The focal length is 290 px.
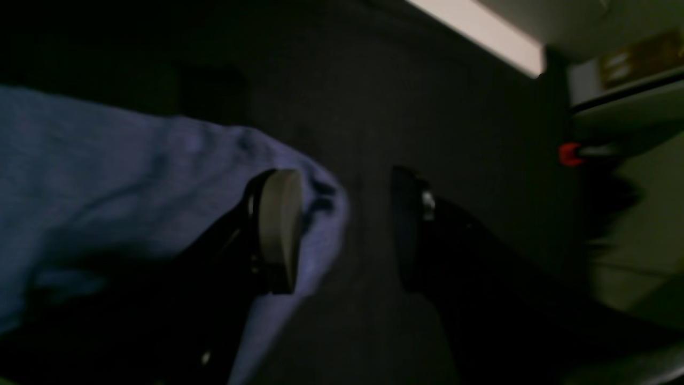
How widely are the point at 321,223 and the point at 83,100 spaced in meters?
0.167

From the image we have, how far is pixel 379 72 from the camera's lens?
0.292 m

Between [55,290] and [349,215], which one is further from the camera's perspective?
[349,215]

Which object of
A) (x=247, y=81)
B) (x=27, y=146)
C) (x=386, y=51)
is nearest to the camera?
(x=27, y=146)

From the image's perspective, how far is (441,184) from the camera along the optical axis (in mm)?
329

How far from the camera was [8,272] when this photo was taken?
0.448 feet

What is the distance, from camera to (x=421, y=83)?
0.326 metres

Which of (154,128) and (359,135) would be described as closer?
(154,128)

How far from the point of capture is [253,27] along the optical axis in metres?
0.223

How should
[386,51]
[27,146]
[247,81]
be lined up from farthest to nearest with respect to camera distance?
[386,51] → [247,81] → [27,146]

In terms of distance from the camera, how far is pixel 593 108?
0.569 m

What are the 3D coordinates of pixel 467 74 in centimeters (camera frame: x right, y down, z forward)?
(16.3, -15.4, 38.0)

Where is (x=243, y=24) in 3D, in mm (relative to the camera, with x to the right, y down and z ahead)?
(-74, -126, 218)

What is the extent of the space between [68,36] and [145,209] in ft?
0.343

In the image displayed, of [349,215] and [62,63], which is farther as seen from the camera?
[349,215]

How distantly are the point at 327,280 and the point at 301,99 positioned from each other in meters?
0.149

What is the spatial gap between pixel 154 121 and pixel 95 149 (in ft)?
0.113

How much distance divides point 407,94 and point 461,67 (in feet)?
0.384

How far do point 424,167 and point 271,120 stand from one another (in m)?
0.171

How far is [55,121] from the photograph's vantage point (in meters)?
0.152

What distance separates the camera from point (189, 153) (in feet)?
0.617

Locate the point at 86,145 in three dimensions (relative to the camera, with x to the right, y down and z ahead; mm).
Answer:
(-140, -26, 159)

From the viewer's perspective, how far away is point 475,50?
1.302ft
